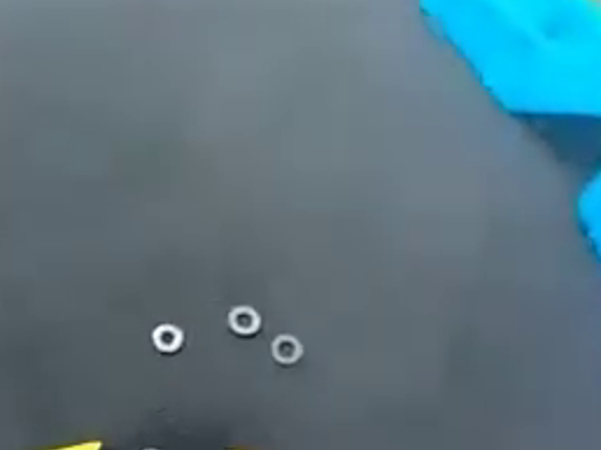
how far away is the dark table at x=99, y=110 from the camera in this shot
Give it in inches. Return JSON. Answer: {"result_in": 7.2}
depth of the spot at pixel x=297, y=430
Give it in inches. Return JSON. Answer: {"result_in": 5.4}
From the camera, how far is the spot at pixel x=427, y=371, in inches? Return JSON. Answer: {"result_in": 6.3}
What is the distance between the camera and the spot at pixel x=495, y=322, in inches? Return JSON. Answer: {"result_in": 7.1}
